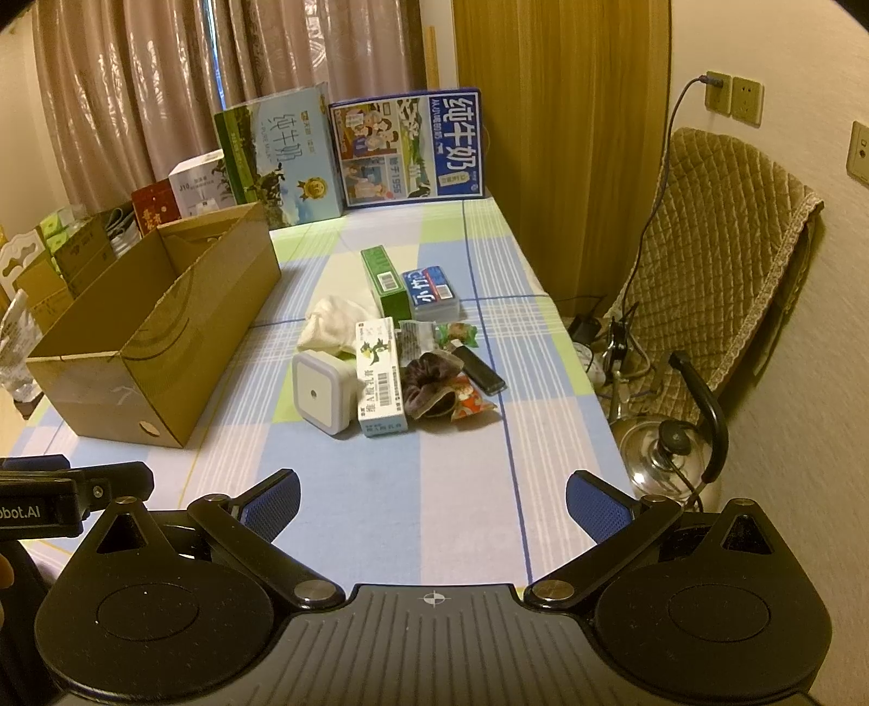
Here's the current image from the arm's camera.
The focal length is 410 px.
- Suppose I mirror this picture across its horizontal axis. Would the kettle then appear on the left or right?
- Right
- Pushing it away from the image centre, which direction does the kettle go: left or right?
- Right
